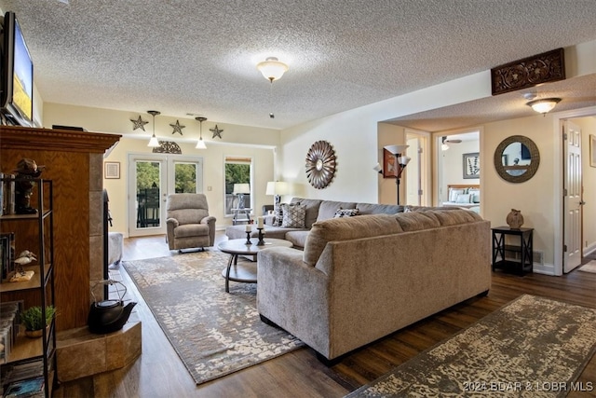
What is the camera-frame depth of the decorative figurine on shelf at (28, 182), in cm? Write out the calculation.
Opposite edges: (31, 159), (21, 214)
Real size across the view ~ 28.8 cm
Size in pixels = sqrt((31 - 21)**2 + (214 - 159)**2) = 56 px
Focal length ~ 310 px
Depth = focal length * real size / size in pixels = 310 * 28.8 / 56 = 159.4 cm
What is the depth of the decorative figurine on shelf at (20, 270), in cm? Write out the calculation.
Opposite edges: (27, 249), (20, 281)
Real size across the view ~ 16.3 cm
Size in pixels = sqrt((27 - 20)**2 + (281 - 249)**2) = 33 px
Depth = focal length * real size / size in pixels = 310 * 16.3 / 33 = 153.1 cm
